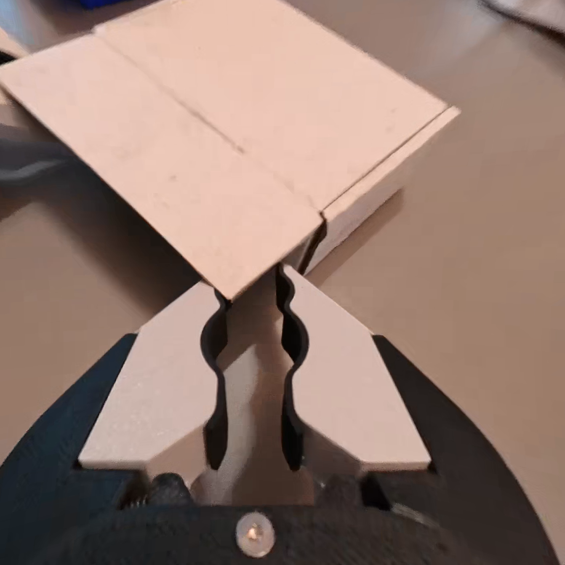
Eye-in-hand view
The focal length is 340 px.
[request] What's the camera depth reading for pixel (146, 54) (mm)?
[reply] Depth: 163 millimetres.
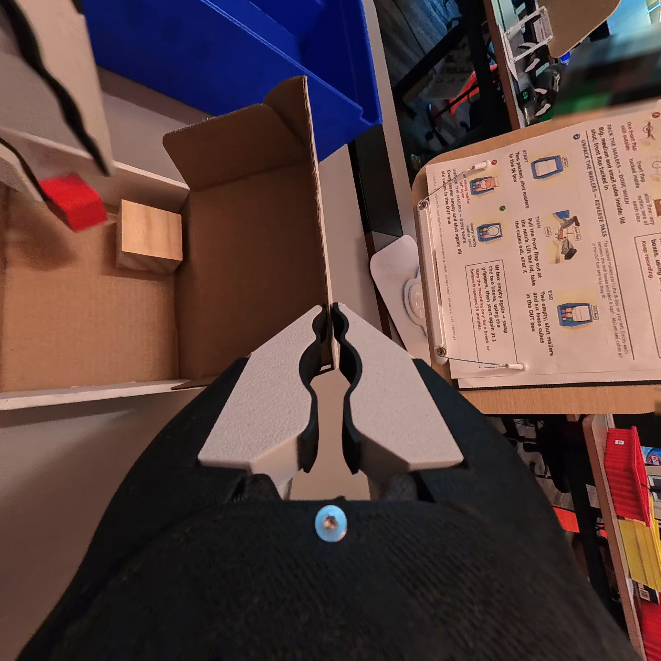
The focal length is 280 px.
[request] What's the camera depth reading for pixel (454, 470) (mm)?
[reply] Depth: 62 millimetres.
